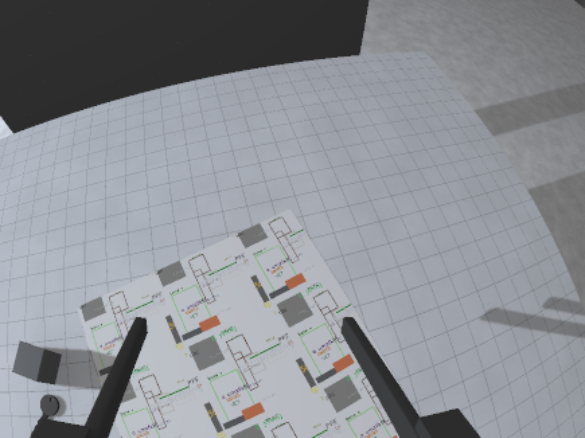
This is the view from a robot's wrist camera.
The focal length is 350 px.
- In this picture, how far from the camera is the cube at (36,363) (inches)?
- Roughly 7.9 inches
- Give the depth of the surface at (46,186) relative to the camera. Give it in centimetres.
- Roughly 31.3 centimetres
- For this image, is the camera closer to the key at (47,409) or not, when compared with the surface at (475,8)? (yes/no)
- Yes
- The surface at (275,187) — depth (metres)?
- Roughly 0.325 metres
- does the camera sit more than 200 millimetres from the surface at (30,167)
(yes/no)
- Yes
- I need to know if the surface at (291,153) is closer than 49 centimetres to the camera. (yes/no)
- Yes
